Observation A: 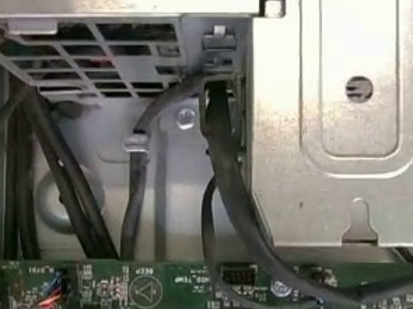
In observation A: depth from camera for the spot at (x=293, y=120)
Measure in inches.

5.0

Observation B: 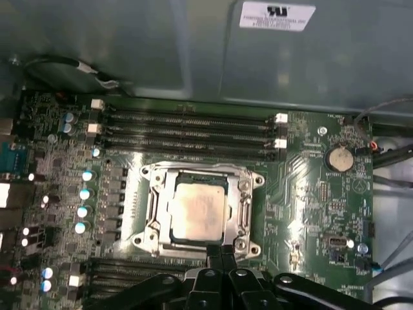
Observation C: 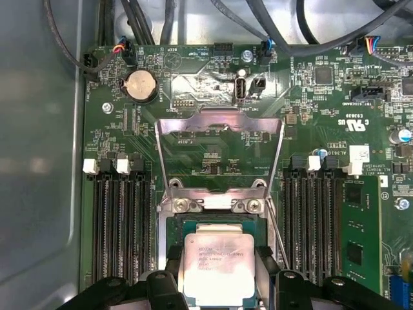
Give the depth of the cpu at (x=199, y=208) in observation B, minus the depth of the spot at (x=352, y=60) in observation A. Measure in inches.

2.8

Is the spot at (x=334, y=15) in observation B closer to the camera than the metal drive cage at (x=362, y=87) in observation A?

Yes.

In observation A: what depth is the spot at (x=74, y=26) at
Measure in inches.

5.6

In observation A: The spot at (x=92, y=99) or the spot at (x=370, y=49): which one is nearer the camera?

spot at (x=370, y=49)

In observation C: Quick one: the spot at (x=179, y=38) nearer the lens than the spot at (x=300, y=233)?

No.

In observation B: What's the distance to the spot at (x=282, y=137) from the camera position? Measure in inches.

7.9

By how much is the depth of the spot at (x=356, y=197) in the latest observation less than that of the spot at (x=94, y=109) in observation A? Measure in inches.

3.2

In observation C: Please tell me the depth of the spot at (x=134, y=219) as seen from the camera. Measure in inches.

6.6

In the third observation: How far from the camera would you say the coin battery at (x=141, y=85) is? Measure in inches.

6.6

